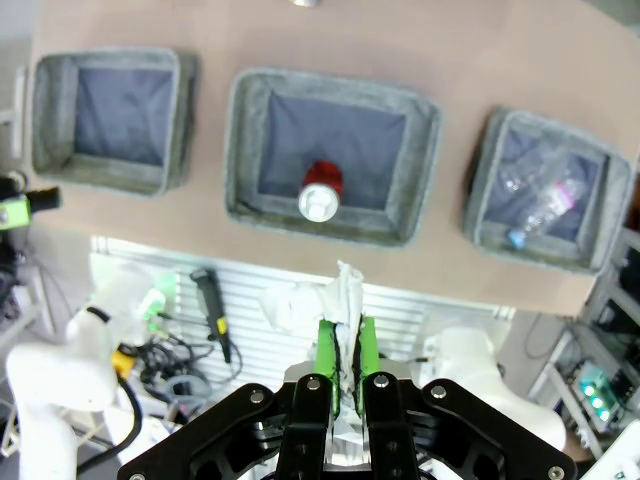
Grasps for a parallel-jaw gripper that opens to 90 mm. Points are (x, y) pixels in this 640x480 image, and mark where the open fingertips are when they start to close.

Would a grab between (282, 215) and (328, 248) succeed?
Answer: No

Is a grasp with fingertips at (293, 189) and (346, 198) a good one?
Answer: Yes

